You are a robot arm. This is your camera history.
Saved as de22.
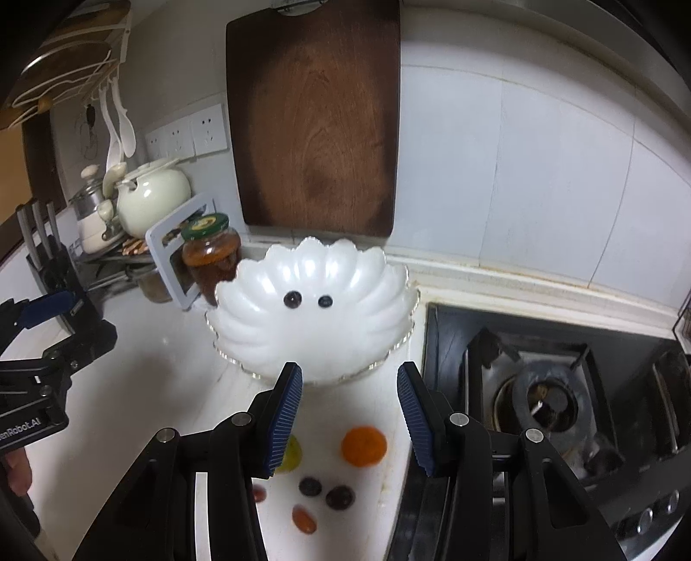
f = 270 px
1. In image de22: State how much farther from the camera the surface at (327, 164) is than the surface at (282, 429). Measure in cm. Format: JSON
{"answer_cm": 27.0}
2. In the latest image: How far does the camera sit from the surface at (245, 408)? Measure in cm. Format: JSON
{"answer_cm": 28.7}
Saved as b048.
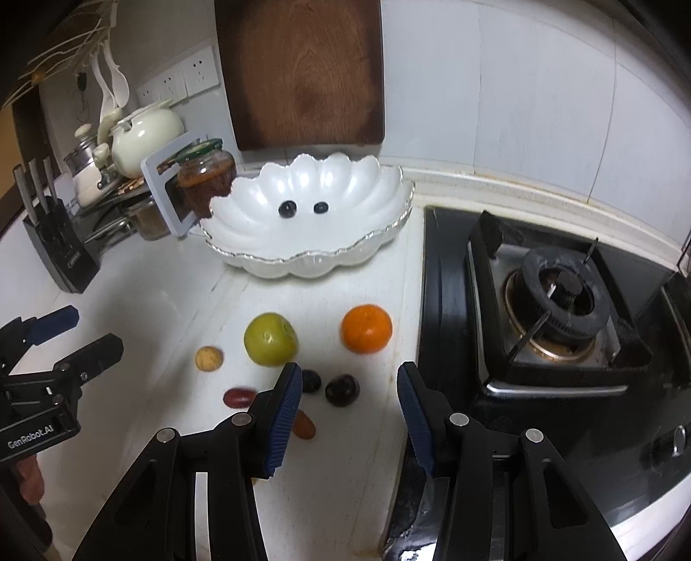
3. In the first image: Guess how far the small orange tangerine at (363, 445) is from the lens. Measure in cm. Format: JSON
{"answer_cm": 22.3}
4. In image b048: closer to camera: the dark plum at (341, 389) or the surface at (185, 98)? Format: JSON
{"answer": "dark plum at (341, 389)"}
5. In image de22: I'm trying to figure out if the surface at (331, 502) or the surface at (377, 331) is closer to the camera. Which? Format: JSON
{"answer": "surface at (331, 502)"}
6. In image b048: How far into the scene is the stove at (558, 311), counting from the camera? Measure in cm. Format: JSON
{"answer_cm": 18.8}
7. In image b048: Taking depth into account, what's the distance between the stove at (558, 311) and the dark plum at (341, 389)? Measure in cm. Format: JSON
{"answer_cm": 20.4}
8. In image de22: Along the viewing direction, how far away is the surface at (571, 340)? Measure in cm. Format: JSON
{"answer_cm": 32.4}
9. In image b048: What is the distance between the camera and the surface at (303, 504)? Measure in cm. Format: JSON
{"answer_cm": 15.4}
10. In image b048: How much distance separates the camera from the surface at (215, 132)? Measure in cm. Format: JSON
{"answer_cm": 41.6}
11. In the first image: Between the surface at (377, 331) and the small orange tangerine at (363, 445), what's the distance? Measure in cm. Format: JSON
{"answer_cm": 16.8}
